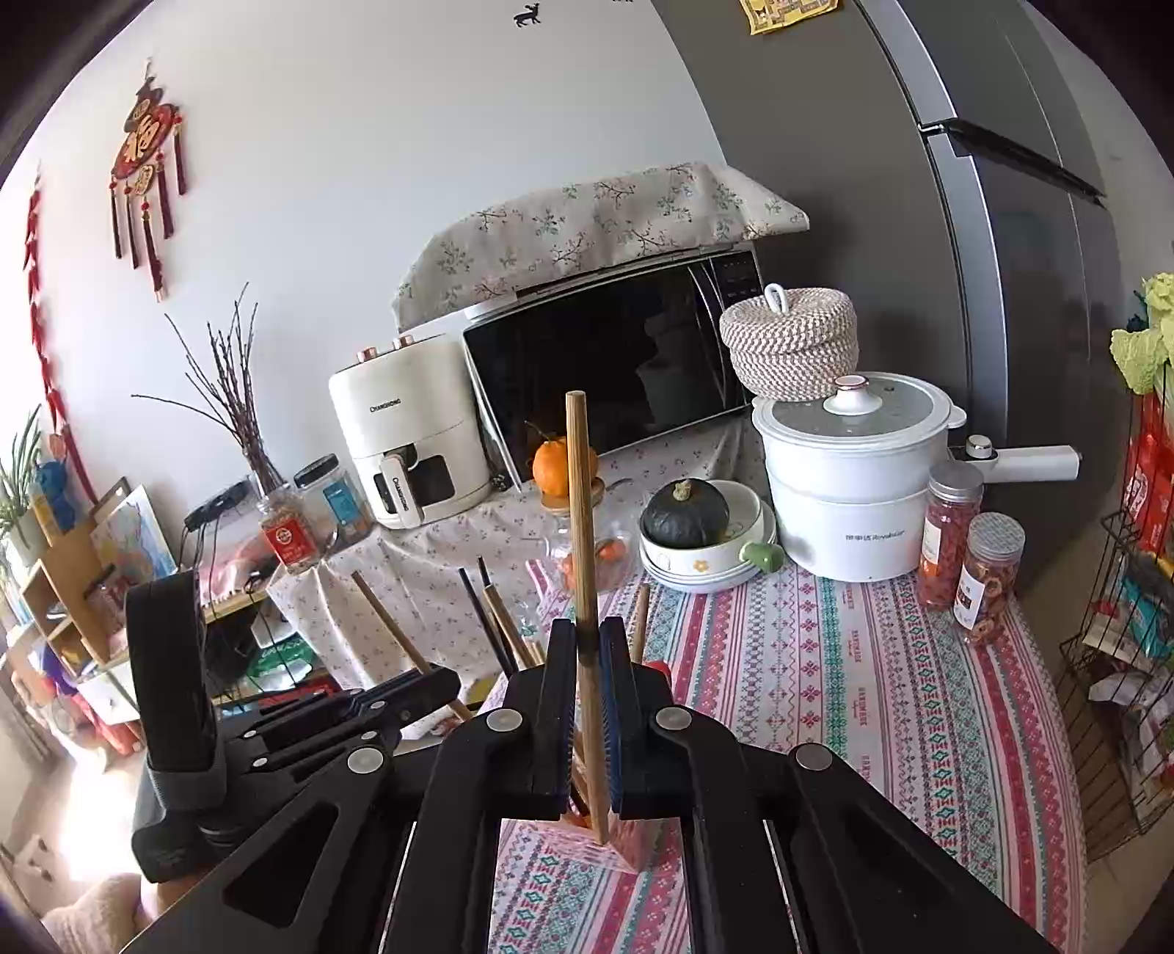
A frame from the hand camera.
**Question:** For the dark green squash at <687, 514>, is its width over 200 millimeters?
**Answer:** no

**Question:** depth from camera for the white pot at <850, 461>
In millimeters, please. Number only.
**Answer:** 360

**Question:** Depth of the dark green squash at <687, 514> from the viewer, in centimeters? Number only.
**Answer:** 49.9

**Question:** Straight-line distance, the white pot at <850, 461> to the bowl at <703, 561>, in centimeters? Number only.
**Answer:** 19.0

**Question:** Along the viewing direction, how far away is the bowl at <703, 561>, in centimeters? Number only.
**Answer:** 47.7

